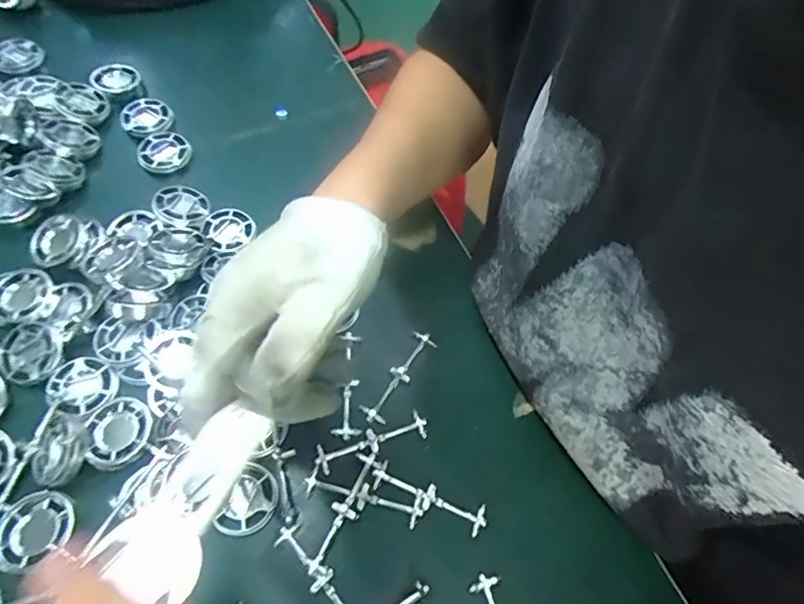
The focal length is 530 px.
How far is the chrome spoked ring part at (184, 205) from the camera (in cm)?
39.4
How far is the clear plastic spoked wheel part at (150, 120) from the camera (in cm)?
44.2
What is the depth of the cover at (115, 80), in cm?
45.9
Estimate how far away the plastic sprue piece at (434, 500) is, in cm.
31.7
